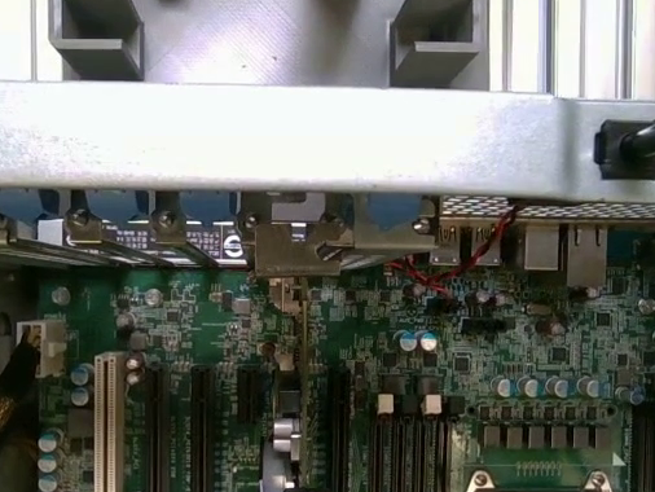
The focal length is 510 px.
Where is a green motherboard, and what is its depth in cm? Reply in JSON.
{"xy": [515, 376], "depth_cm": 23.4}
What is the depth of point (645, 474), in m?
0.235
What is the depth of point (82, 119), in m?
0.077
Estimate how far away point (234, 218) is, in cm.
11.7
